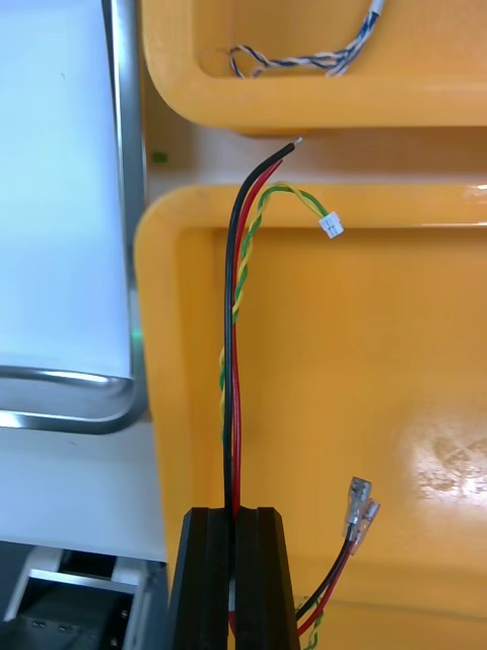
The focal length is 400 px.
Say the depth of the point at x=293, y=303. Give it in inches.
=> 8.6
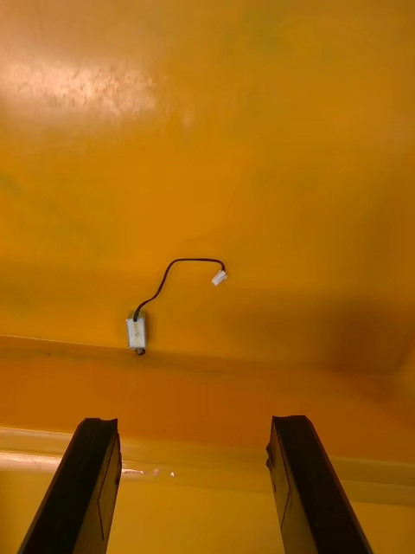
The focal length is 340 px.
Say the depth of the point at x=300, y=28. Give it in inches.
=> 6.2
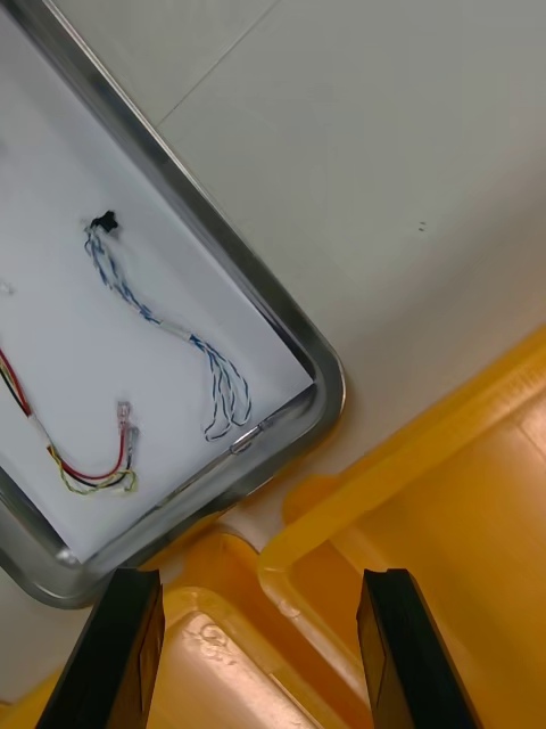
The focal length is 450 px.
Say the depth of the point at x=495, y=216. Give it in inches.
=> 9.4
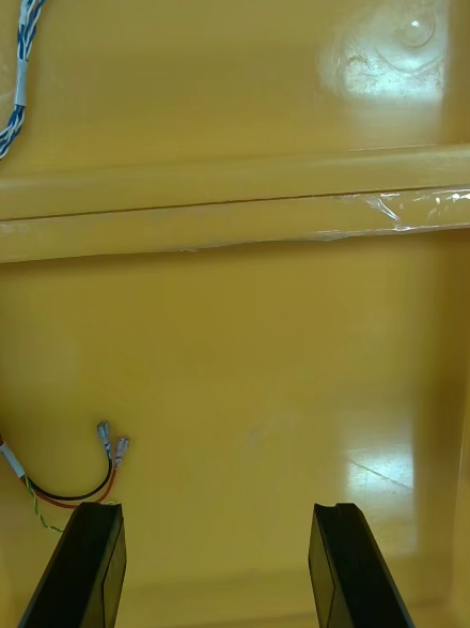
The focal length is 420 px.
Say the depth of the point at x=302, y=248. Give it in inches.
=> 9.0
